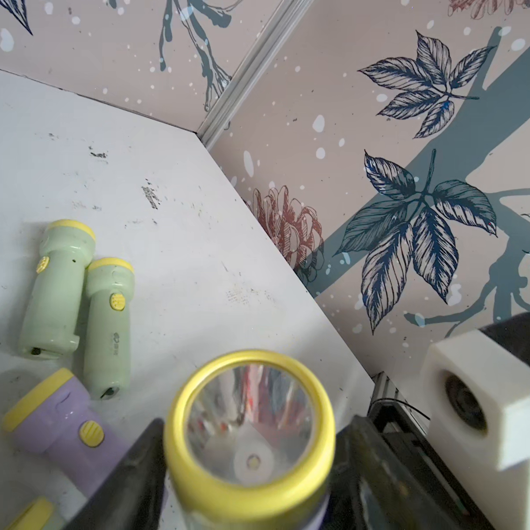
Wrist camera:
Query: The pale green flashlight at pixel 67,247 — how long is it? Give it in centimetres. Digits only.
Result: 12.2
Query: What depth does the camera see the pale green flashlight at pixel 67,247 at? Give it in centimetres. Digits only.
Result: 27.7
